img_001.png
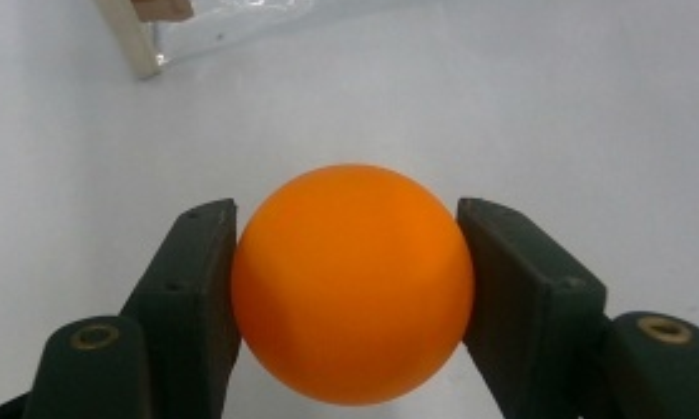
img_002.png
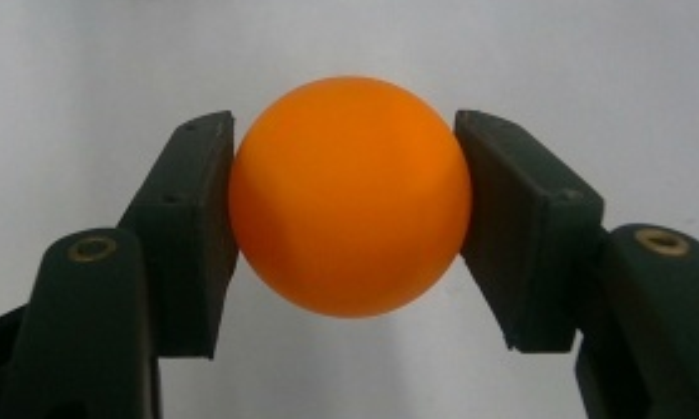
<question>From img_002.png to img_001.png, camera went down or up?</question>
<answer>up</answer>
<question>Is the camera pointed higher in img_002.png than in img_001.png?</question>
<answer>no</answer>
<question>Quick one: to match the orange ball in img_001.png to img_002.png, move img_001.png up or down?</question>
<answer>up</answer>
